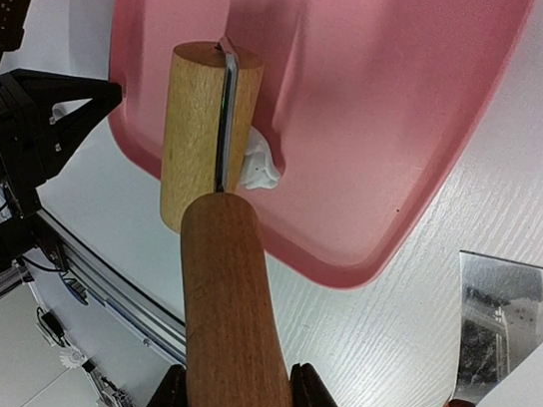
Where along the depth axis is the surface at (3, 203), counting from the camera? Approx. 50.7 cm.
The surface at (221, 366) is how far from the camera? Approx. 7.5 cm.
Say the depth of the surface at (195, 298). Approx. 9.3 cm.
